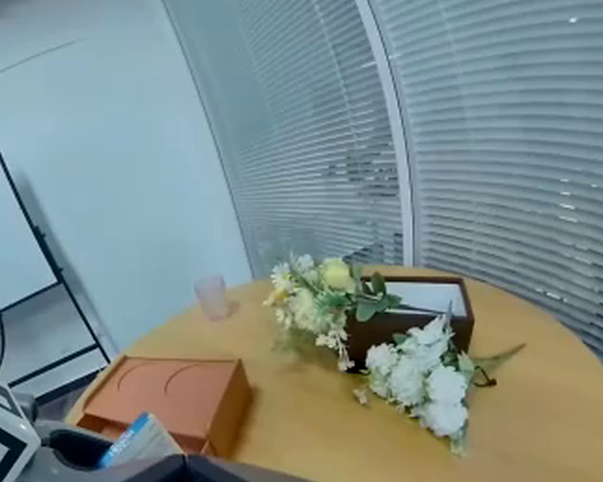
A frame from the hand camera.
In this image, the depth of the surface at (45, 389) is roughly 4 feet.
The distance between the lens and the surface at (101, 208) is 5 feet.
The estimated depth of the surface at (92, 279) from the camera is 5 feet.
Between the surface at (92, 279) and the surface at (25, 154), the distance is 3 feet.
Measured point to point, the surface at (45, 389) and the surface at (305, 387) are 7 feet apart.
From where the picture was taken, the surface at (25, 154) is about 4 feet away.
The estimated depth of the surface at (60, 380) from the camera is 4 feet.
